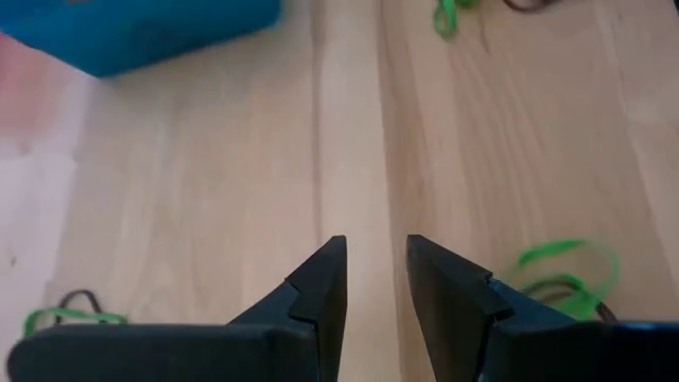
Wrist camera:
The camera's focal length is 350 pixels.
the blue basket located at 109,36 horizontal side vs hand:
left
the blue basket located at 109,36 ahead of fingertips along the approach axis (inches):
6.3
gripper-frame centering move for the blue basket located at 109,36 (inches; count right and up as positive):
-6.7, 3.1
